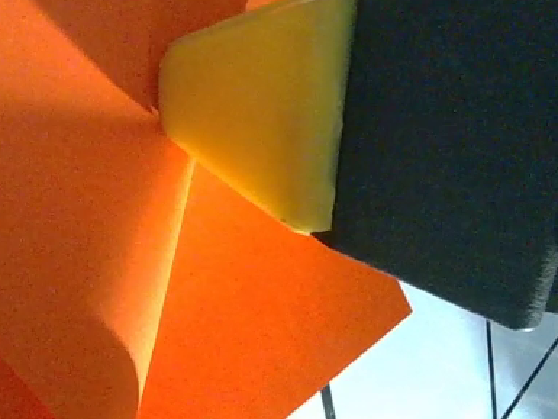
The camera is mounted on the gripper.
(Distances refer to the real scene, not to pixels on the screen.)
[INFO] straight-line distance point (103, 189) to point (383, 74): 47 millimeters
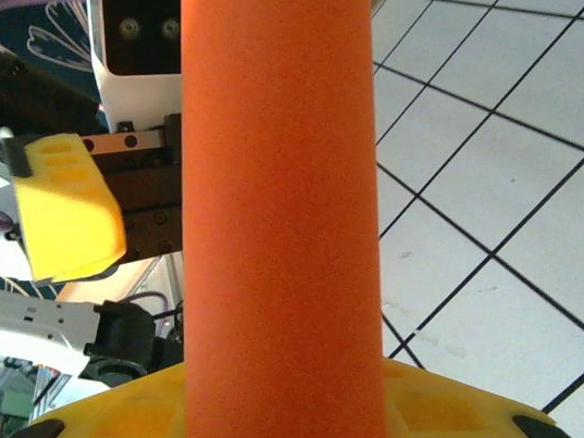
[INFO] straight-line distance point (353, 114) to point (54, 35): 658 millimeters
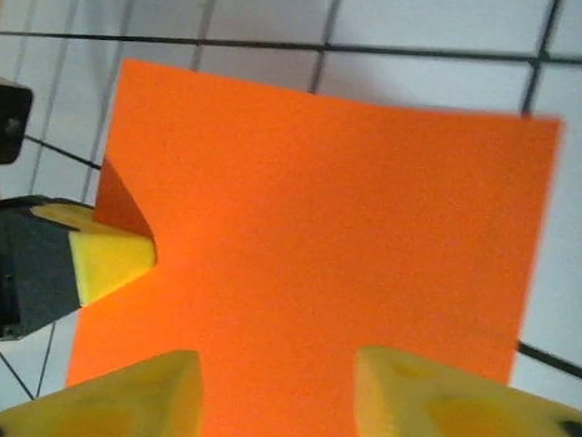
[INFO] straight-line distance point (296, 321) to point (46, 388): 277 millimeters
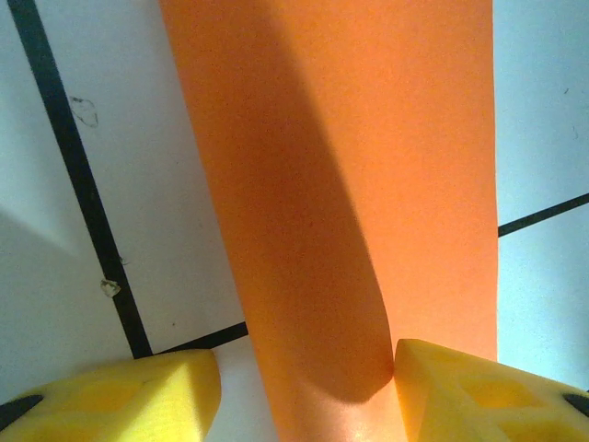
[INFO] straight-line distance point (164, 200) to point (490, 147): 94 millimeters
